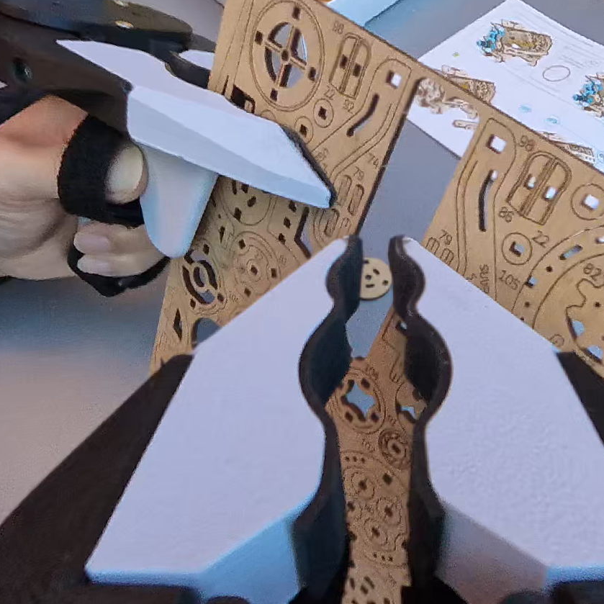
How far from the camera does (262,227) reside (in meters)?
0.188

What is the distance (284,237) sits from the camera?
0.183 metres

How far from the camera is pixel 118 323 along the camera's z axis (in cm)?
32.8

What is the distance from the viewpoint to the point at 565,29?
383 millimetres

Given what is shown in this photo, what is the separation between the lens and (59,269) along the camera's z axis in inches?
11.05

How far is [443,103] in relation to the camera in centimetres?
36.7

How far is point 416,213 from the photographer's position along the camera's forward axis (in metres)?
0.332

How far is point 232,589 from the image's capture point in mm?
68

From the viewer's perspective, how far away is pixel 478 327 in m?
0.098
